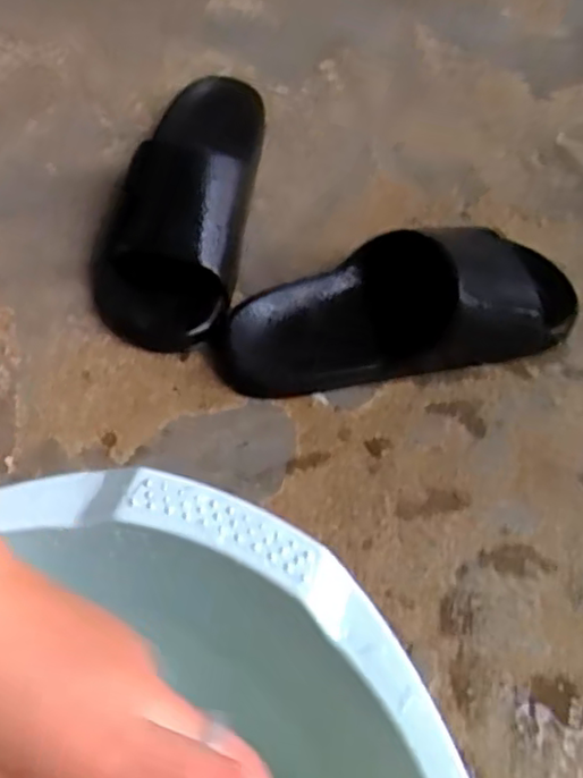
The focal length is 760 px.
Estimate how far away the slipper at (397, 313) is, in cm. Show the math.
Edge pixels: (214, 342), (570, 282)
Physical span across the view ≈ 25.8 cm
Span in the image = √((570 − 214)² + (342 − 282)²) = 361 px
Depth = focal length × physical span / span in the image = 760 × 25.8 / 361 = 54.3 cm
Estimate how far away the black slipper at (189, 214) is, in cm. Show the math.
Edge pixels: (220, 76), (143, 348)
Physical span across the view ≈ 21.7 cm
Span in the image = √((220 − 143)² + (348 − 76)²) = 283 px
Depth = focal length × physical span / span in the image = 760 × 21.7 / 283 = 58.3 cm
